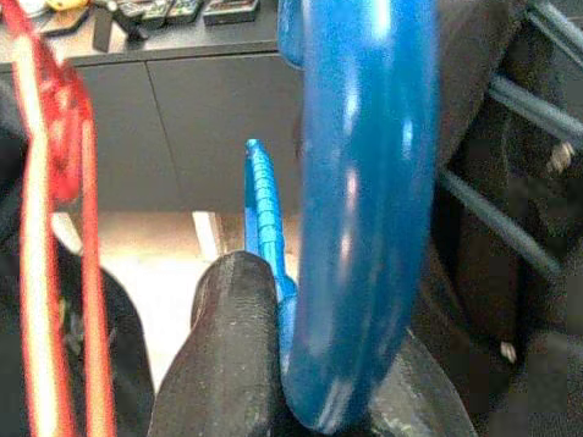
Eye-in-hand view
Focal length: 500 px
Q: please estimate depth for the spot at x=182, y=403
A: 5.9 centimetres
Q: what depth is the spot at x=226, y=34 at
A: 86.5 centimetres
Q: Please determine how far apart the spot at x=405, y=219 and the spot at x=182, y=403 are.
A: 3.5 centimetres
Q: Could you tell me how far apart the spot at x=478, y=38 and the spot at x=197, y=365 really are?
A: 17.9 centimetres
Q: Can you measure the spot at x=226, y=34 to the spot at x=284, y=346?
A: 87.2 centimetres
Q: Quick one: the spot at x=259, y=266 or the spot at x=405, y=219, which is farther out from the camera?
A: the spot at x=259, y=266
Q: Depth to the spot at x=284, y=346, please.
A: 6.8 centimetres
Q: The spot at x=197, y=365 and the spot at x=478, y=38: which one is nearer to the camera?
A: the spot at x=197, y=365
